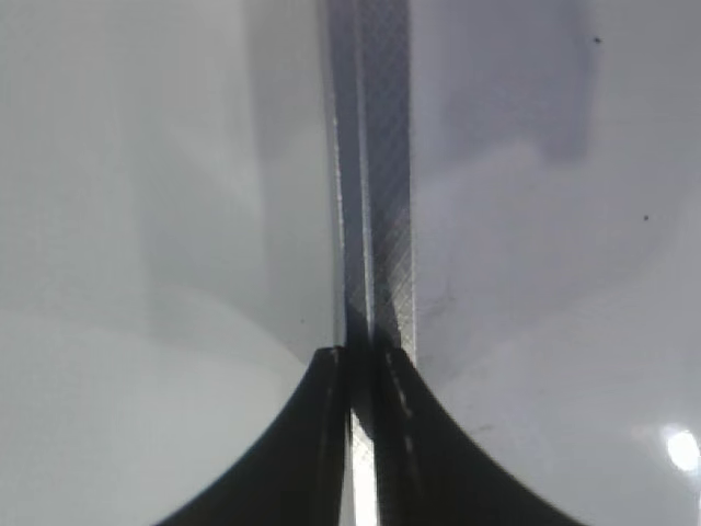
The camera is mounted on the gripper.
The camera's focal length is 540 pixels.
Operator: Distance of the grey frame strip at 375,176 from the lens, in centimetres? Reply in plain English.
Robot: Along the camera's viewing axis, the grey frame strip at 375,176 is 12 centimetres out.
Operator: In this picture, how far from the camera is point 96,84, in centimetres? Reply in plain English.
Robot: The distance from the camera to point 96,84 is 11 centimetres.
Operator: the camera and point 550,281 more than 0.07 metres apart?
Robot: yes
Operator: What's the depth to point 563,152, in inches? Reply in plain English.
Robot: The range from the camera to point 563,152 is 5 inches.
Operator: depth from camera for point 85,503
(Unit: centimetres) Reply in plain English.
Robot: Relative to the camera, point 85,503 sits at a depth of 13 centimetres.
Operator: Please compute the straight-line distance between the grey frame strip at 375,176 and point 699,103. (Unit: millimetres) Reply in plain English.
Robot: The distance separating the grey frame strip at 375,176 and point 699,103 is roughly 75 millimetres.
